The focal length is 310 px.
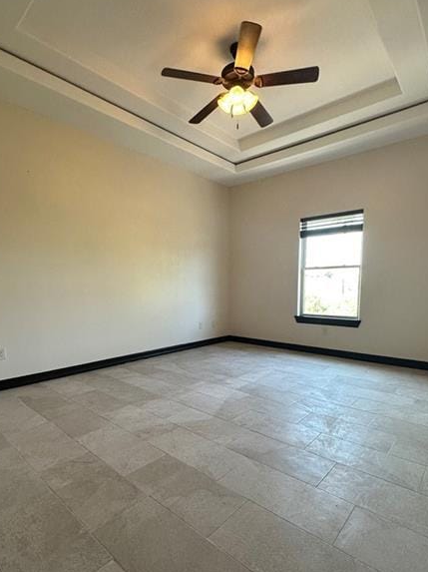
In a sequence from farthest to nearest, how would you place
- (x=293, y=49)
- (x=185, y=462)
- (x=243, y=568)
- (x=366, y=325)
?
(x=366, y=325)
(x=293, y=49)
(x=185, y=462)
(x=243, y=568)

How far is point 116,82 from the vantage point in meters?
3.27

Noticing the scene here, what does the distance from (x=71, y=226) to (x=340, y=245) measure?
3763mm

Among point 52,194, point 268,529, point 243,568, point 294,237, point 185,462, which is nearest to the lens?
point 243,568

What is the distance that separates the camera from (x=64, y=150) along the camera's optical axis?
12.4 feet

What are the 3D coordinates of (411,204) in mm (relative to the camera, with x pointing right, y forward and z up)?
(2526, 4140, 1006)

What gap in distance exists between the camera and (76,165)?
388 centimetres

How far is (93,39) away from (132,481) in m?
3.35

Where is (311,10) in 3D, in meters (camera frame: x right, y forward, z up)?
(0.71, 2.53, 1.98)

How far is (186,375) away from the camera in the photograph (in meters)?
3.73

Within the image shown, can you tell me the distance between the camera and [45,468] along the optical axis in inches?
69.2

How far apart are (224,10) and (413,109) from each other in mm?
2424

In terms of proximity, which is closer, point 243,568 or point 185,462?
point 243,568

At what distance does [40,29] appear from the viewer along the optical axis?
2.64m

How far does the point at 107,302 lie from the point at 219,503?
3.17m

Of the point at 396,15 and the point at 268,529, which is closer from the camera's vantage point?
the point at 268,529

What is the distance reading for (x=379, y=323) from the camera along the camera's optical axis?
4315 mm

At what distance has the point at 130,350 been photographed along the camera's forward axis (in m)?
4.38

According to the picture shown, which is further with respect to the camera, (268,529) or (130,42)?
(130,42)

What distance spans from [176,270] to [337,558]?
14.1 ft

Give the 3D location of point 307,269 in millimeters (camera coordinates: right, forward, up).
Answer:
(1534, 5145, 234)

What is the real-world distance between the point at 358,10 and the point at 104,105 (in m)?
2.45

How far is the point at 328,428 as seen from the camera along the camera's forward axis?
7.61 feet
